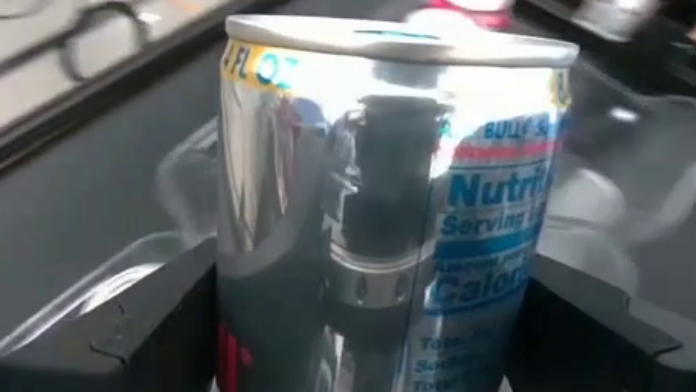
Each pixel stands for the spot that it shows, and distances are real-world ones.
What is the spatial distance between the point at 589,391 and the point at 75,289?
14.33 inches

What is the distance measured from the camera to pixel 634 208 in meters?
0.467

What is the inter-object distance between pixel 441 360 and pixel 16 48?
1.934 m

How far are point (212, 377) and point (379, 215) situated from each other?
0.173 feet

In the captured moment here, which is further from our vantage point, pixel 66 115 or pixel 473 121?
pixel 66 115

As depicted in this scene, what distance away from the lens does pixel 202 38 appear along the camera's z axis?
0.509m

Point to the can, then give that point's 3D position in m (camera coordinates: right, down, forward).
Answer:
(394, 202), at (0.006, 0.001, 0.068)

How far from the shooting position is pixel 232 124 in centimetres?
7.6

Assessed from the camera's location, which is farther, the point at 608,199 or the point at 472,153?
the point at 608,199

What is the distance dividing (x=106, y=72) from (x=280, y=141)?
1.486ft

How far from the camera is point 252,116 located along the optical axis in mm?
71

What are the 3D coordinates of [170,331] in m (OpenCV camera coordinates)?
(-0.026, 0.020, 0.072)

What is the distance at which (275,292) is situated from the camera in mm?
77

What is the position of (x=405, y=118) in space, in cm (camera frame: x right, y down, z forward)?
(0.7, -1.0, 6.5)

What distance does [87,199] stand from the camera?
0.392 meters

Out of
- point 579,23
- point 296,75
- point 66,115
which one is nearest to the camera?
point 296,75

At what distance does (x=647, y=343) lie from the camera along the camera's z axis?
0.065 meters

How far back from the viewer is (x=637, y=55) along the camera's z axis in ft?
1.862
